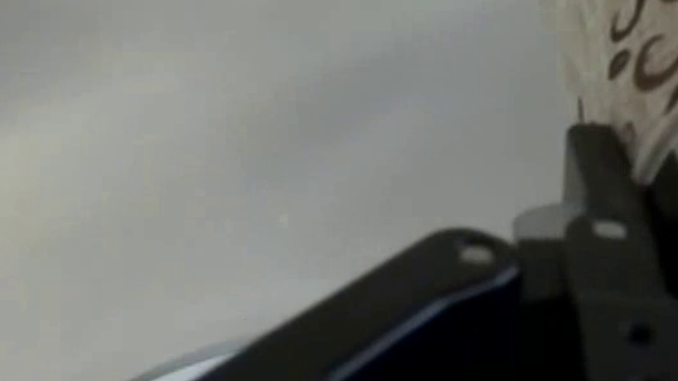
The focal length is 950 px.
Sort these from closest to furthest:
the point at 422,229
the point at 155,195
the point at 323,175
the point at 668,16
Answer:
1. the point at 668,16
2. the point at 155,195
3. the point at 323,175
4. the point at 422,229

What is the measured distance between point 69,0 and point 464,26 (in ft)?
0.427

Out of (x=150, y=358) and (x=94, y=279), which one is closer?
(x=94, y=279)

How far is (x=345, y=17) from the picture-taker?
297 mm

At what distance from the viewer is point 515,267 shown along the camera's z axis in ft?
0.393

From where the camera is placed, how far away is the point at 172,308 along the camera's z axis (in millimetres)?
347

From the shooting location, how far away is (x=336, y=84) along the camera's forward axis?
0.314 meters

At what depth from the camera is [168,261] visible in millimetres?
333

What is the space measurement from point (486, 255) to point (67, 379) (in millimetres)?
260

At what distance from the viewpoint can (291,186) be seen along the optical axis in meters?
0.334

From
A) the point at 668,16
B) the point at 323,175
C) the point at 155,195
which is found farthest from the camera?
the point at 323,175

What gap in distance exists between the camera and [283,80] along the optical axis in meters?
0.303

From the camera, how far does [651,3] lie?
0.157m

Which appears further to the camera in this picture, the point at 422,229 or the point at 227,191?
the point at 422,229

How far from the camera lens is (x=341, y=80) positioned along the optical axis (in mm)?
313

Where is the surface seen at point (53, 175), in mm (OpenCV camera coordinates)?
(-84, -5, 292)

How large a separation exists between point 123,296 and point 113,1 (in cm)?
11.3

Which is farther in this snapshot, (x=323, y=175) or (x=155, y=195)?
(x=323, y=175)

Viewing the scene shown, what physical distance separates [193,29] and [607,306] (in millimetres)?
200

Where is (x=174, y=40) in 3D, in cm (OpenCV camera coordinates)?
(-4.7, -4.4, 27.9)

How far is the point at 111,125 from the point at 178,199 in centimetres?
3.8

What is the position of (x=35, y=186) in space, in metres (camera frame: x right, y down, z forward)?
(-0.089, -0.002, 0.292)

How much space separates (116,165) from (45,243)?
0.110ft
